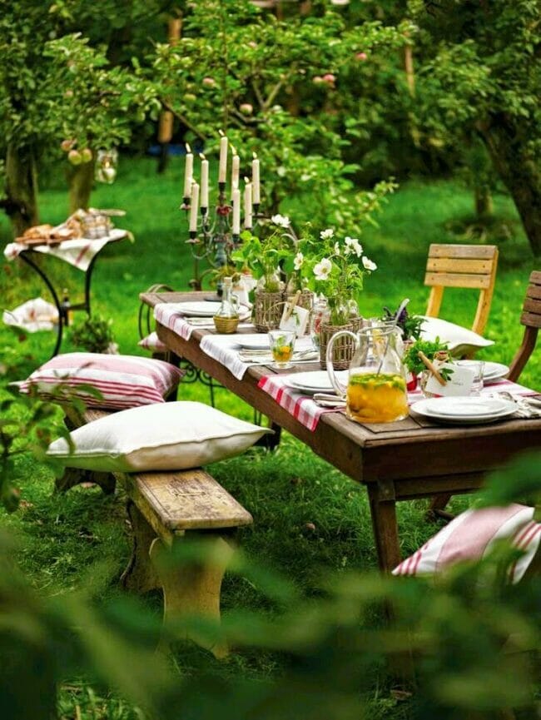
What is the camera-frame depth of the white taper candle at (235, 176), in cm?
449.0
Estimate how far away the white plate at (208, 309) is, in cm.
430.5
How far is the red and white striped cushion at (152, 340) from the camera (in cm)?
502.7
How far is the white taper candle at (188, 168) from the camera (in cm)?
458.6
